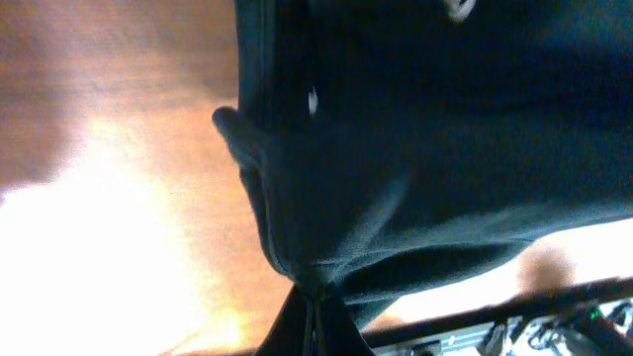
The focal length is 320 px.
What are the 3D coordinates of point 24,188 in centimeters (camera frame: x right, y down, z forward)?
(-18.9, 0.6, 20.5)

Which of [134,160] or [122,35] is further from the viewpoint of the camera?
[134,160]

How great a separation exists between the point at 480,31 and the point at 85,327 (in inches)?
15.77

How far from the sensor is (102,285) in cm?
26.3

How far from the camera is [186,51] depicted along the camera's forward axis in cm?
18.3

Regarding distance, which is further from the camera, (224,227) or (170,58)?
(224,227)

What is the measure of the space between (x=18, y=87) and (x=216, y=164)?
11.3 cm

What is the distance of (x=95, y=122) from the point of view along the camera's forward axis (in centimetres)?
19.3

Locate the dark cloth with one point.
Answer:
[415, 148]

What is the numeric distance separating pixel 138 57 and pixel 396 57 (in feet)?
0.510

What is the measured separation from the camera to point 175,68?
187mm

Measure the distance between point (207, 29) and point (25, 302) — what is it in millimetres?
262

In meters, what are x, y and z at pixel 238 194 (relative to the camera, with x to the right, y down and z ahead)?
(-0.060, 0.012, 0.245)

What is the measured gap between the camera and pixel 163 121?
0.202 m

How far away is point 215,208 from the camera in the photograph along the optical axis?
0.247m

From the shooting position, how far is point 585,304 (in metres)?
0.465

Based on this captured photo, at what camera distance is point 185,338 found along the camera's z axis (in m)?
0.327

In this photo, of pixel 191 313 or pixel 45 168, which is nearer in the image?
pixel 45 168
